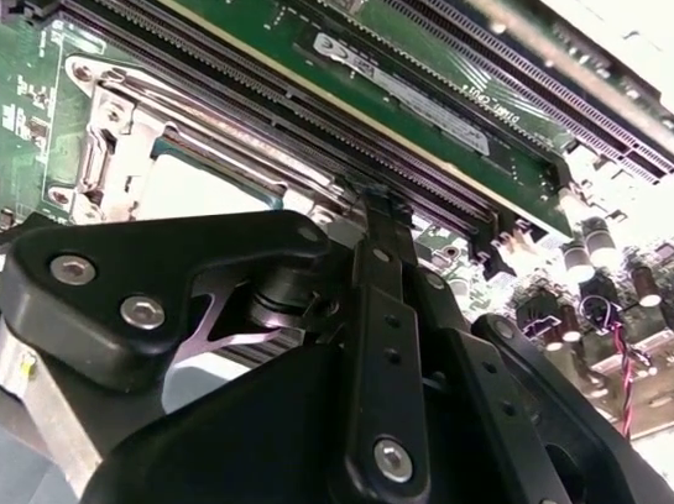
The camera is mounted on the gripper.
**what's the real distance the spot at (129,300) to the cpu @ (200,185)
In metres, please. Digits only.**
0.085

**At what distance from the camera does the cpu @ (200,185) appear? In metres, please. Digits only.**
0.153

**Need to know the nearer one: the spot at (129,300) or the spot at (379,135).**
spot at (129,300)

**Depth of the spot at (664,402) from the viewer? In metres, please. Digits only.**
0.163

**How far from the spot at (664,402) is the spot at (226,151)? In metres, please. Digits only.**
0.165

